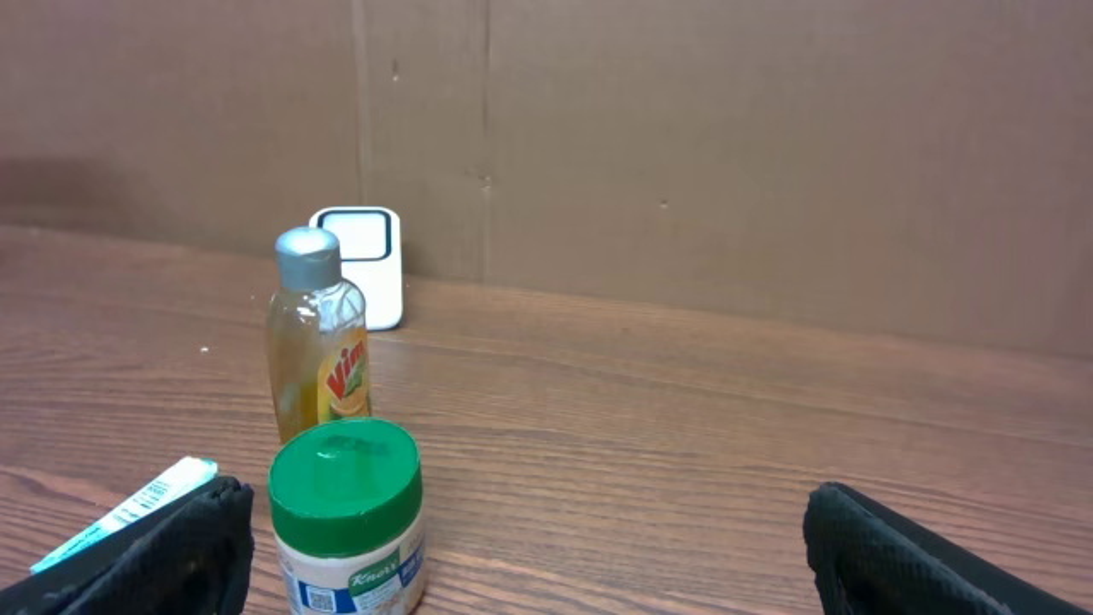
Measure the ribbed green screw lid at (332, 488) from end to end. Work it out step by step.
Actual size ≈ 6.2 cm
Edge pixels: (270, 495), (421, 480)
Apparent size = sqrt((421 - 270)^2 + (495 - 480)^2) = 152 px
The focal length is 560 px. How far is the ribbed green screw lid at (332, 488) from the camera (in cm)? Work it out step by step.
Depth = focal length * actual size / apparent size = 560 * 6.2 / 152 = 22.8 cm
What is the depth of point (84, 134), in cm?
68.4
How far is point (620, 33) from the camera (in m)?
0.52
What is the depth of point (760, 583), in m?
0.30
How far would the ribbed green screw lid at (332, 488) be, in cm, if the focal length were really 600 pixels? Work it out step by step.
Depth = focal length * actual size / apparent size = 600 * 6.2 / 152 = 24.5 cm
